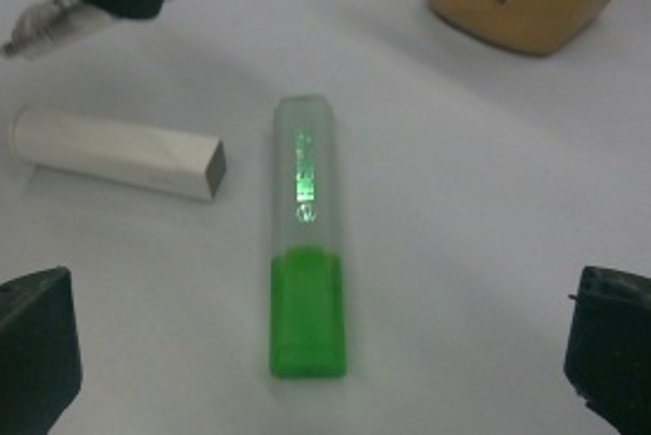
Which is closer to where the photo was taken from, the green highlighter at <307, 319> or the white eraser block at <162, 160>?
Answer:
the green highlighter
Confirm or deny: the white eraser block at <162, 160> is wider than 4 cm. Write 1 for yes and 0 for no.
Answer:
0
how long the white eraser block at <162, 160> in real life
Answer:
9.0 cm
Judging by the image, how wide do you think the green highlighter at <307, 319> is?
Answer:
2.2 cm
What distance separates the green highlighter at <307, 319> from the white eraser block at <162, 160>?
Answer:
8.5 cm
